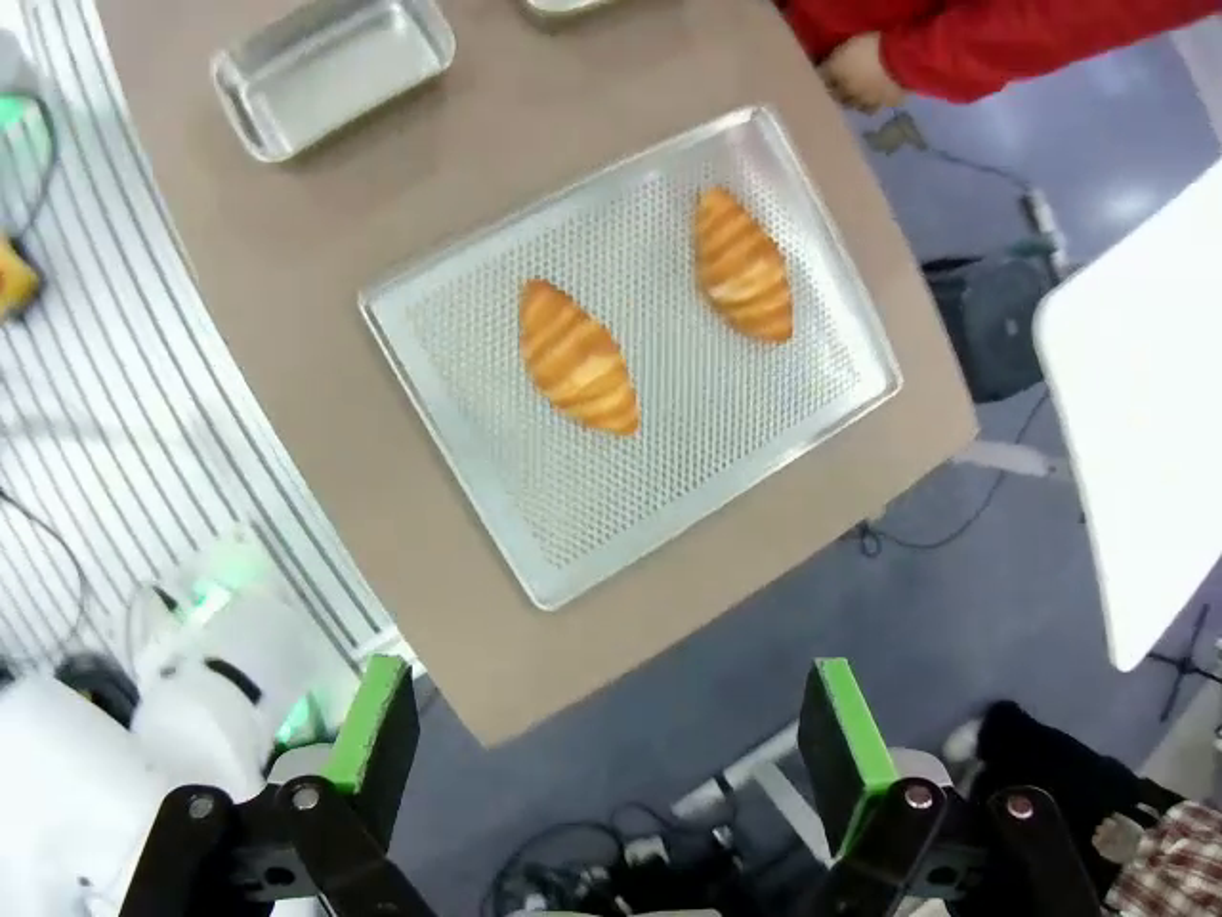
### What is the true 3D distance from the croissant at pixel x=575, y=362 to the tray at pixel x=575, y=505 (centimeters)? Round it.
13 centimeters

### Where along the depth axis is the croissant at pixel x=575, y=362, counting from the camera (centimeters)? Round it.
52 centimeters

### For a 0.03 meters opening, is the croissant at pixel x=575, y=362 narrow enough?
no

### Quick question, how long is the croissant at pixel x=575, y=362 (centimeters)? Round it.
13 centimeters

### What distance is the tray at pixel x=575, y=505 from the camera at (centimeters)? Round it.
58 centimeters

